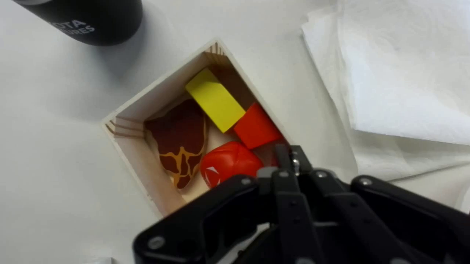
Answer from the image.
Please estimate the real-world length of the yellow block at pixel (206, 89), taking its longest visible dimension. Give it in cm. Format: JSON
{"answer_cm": 6.0}
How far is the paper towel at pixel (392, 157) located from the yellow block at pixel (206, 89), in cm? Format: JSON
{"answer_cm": 18.4}
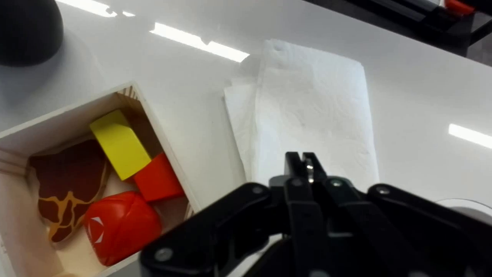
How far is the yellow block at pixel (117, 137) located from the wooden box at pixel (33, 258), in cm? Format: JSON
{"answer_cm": 10.9}
